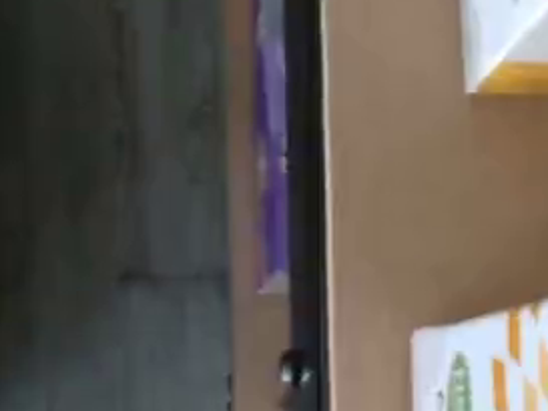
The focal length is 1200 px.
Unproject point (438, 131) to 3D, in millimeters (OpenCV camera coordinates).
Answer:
(35, -16, 258)

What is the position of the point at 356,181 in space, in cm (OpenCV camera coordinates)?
(1.7, -0.5, 25.5)

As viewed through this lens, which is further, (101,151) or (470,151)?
(101,151)

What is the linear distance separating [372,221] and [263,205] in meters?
0.49

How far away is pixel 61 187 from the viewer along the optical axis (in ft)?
3.21

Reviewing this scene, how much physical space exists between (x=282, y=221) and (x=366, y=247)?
454mm

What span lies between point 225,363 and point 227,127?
0.626ft

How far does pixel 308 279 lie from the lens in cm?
28.9

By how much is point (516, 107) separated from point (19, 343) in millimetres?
751

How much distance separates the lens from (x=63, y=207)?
977 mm

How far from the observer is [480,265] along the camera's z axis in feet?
0.83

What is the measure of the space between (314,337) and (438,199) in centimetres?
4.8

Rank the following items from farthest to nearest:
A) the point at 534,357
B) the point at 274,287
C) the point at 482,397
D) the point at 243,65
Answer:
the point at 243,65 → the point at 274,287 → the point at 482,397 → the point at 534,357

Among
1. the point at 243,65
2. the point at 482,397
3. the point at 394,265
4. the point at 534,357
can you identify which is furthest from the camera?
the point at 243,65

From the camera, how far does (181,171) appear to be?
98.7cm

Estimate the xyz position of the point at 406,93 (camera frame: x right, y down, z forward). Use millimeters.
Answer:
(28, -24, 258)

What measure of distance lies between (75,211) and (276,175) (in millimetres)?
308

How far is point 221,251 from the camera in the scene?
978mm

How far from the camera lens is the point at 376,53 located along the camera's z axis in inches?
10.21

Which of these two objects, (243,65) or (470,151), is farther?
(243,65)

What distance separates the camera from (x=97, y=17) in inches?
39.54

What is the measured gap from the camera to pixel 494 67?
0.23 metres
